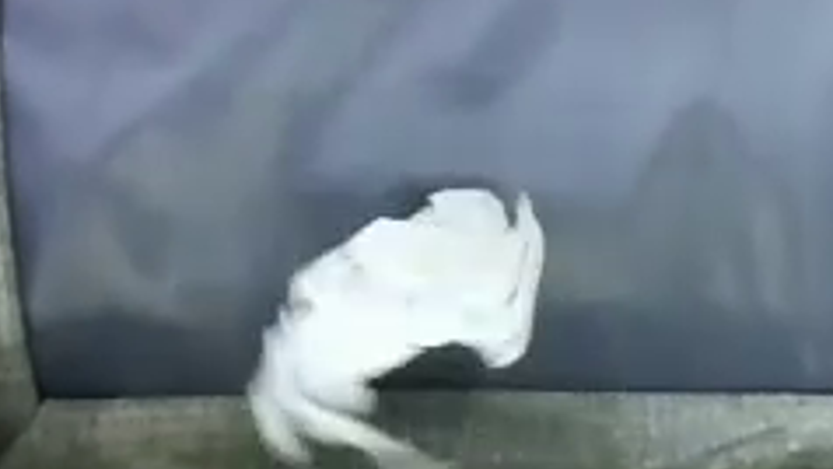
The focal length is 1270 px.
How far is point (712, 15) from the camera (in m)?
0.281
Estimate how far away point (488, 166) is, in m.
0.291
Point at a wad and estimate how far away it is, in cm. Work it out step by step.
Position in the image: (397, 330)
Edges: (342, 447), (472, 187)
Size in the image = √((472 − 342)² + (447 − 187)²) = 291 px
Real size ≈ 7.1 cm
Depth = focal length × real size / size in the image = 1270 × 7.1 / 291 = 31.0 cm
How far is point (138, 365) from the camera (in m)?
0.303
